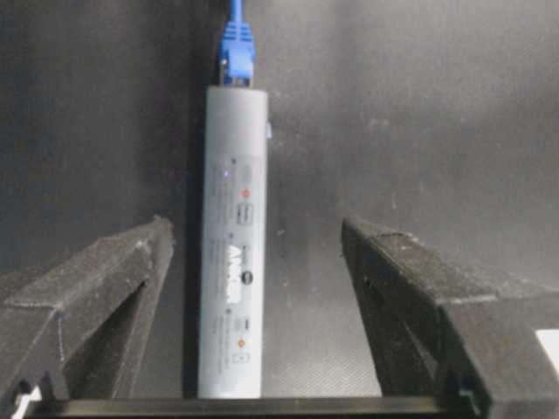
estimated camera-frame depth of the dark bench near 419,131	201mm
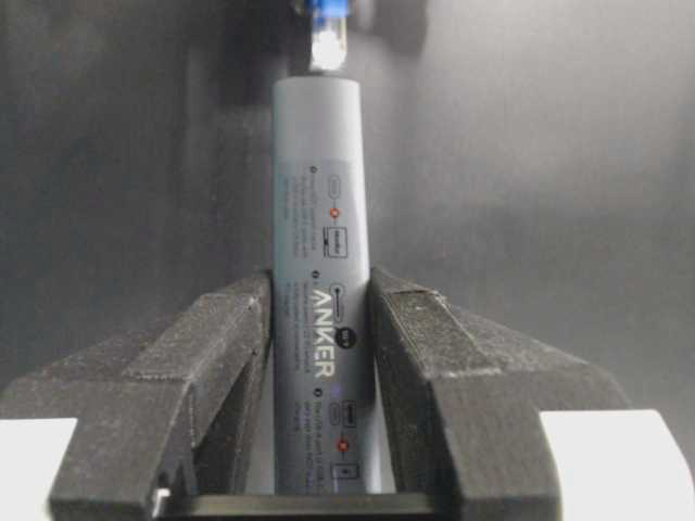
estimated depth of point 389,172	242mm
